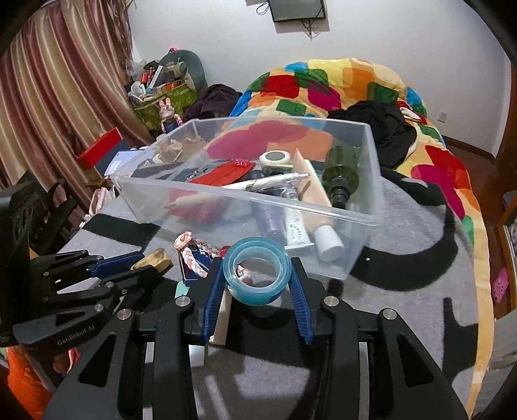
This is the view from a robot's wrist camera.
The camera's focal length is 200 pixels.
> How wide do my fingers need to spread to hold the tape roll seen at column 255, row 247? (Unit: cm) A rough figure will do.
4 centimetres
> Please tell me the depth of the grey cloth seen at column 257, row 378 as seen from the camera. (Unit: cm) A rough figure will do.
10 centimetres
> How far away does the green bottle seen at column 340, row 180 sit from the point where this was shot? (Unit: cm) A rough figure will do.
18 centimetres
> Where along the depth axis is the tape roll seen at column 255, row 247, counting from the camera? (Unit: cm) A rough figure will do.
11 centimetres
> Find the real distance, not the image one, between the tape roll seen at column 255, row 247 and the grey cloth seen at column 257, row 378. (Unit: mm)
89 millimetres
